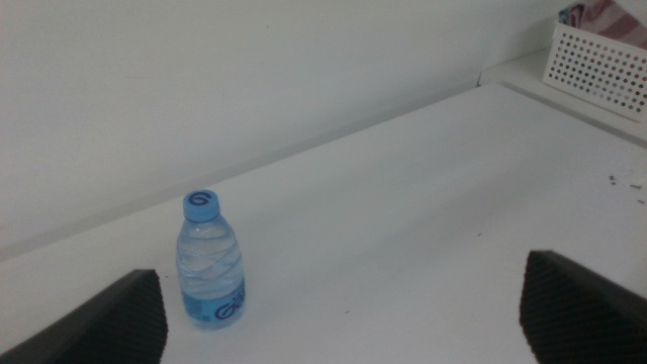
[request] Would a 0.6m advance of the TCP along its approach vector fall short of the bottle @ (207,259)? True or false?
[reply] false
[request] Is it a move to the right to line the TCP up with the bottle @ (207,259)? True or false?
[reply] false
